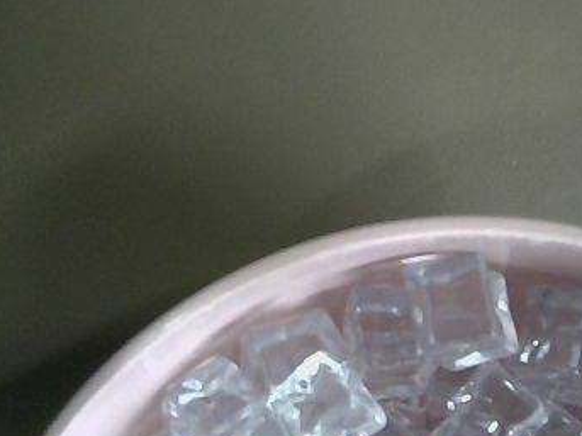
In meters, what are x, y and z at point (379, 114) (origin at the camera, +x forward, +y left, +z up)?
(0.242, -0.027, 0.032)

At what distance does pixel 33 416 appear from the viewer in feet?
0.843

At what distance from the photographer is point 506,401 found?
18.7 cm

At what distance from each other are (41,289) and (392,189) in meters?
0.114

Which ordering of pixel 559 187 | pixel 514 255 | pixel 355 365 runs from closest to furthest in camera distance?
1. pixel 514 255
2. pixel 355 365
3. pixel 559 187

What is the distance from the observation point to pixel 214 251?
24.9cm

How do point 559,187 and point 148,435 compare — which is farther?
point 559,187

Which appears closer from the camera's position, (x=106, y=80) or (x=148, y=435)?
(x=148, y=435)

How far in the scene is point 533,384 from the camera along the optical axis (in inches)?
7.36

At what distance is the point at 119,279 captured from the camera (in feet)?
0.828

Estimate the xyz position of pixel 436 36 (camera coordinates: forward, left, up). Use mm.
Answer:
(239, -45, 56)

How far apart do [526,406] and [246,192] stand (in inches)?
4.26

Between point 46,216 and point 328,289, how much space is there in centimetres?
10.3

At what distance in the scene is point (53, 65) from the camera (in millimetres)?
253

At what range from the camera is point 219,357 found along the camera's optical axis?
0.198m

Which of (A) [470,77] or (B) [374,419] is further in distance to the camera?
(A) [470,77]

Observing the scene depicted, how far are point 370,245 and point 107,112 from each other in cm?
13.2

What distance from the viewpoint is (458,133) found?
0.786 feet

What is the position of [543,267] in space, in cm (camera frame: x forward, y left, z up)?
(17.7, -5.9, -1.1)

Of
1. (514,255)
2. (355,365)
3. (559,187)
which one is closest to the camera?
(514,255)

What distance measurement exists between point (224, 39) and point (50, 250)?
0.085 metres

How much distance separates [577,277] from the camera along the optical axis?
17.9 cm

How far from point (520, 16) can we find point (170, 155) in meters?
0.116
